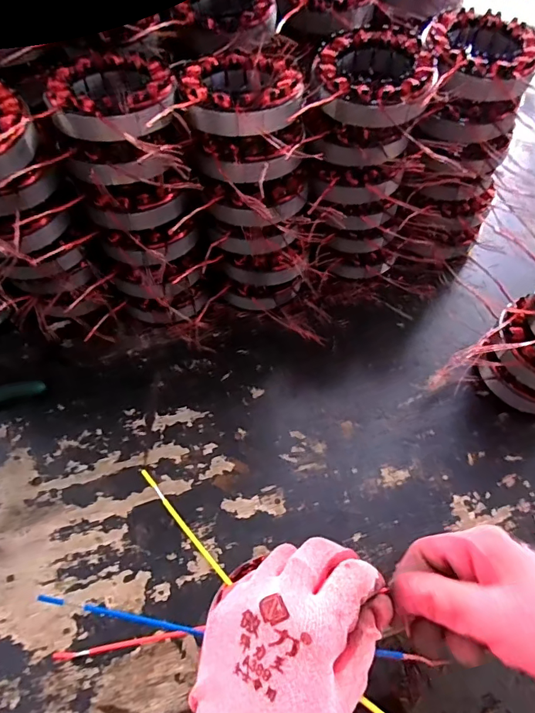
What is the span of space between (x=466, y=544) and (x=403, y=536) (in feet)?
0.23

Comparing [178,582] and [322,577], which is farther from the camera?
[178,582]

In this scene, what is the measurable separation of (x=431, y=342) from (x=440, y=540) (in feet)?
0.68

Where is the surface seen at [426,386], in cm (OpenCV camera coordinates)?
(14.1, 2.7, 39.1)

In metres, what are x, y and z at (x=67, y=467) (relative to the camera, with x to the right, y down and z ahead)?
(-0.155, 0.086, 0.341)

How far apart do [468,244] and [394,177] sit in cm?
14.9

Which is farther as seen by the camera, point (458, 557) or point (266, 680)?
point (458, 557)

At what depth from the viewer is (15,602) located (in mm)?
287

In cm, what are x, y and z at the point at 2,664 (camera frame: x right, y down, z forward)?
(-16.1, 18.7, 26.7)

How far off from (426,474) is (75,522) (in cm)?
26.4

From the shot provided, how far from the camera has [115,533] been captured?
12.33 inches

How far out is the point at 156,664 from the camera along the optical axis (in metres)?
0.27

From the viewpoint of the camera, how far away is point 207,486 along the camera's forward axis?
336 millimetres

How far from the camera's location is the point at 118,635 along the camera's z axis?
0.28 meters

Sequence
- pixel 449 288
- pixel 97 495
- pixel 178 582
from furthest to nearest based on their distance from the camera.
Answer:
pixel 449 288 > pixel 97 495 > pixel 178 582

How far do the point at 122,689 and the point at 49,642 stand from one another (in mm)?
55

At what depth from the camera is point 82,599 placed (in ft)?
0.95

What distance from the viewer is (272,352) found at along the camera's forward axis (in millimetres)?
407

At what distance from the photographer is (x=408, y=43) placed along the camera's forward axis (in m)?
0.33

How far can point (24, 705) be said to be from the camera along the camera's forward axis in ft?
0.84

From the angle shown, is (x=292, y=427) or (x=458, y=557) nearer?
(x=458, y=557)

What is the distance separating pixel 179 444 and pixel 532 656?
0.25 metres

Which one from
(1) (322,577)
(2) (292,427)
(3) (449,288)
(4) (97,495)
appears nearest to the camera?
(1) (322,577)
